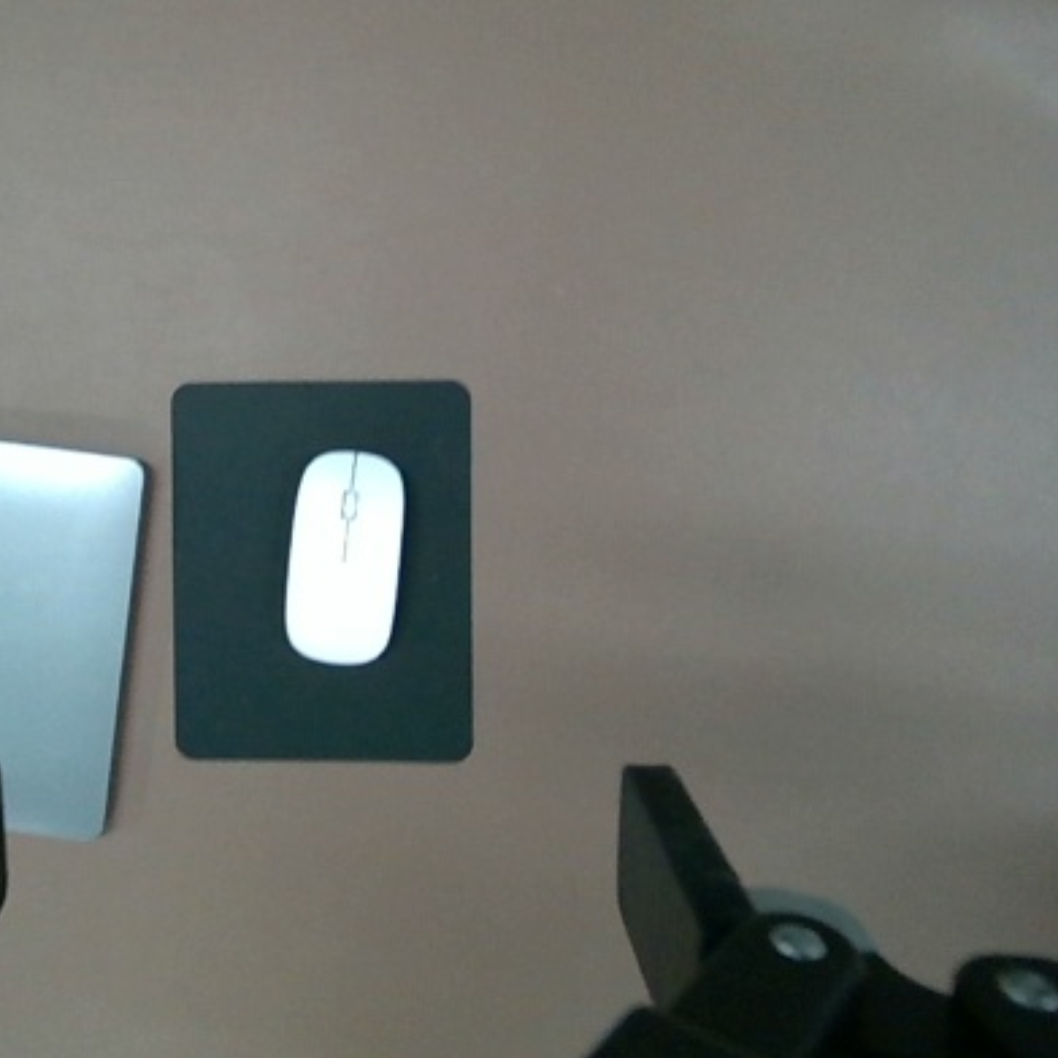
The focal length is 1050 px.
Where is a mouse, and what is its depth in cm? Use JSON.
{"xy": [347, 526], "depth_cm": 55.3}
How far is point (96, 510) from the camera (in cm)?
56.8
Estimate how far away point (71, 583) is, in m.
0.569
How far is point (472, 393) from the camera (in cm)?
57.2
